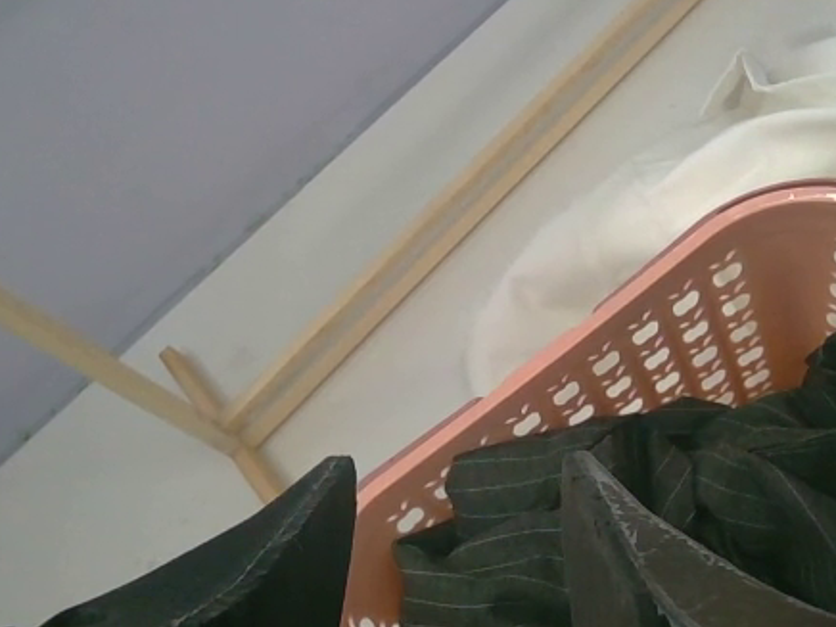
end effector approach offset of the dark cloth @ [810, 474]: 8.4 cm
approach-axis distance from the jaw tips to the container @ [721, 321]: 16.2 cm
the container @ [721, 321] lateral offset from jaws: 11.5 cm right
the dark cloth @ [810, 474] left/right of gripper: Right
